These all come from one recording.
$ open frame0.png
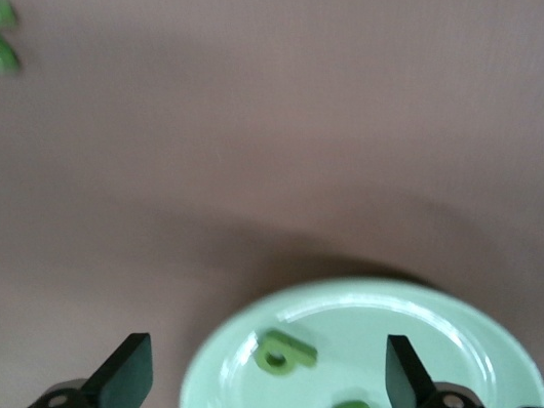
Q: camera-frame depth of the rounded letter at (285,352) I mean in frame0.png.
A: approximately 21.9 cm
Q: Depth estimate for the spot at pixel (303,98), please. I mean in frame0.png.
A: approximately 18.3 cm
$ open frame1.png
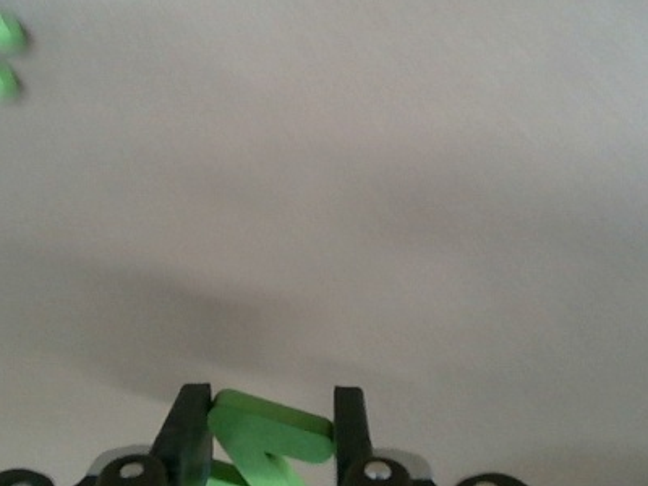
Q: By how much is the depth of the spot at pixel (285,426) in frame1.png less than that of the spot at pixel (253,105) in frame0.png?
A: 3.6 cm
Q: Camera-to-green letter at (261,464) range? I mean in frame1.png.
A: approximately 15.4 cm
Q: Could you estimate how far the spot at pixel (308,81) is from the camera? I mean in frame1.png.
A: approximately 18.3 cm
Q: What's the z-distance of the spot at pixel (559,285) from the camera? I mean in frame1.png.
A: approximately 20.0 cm
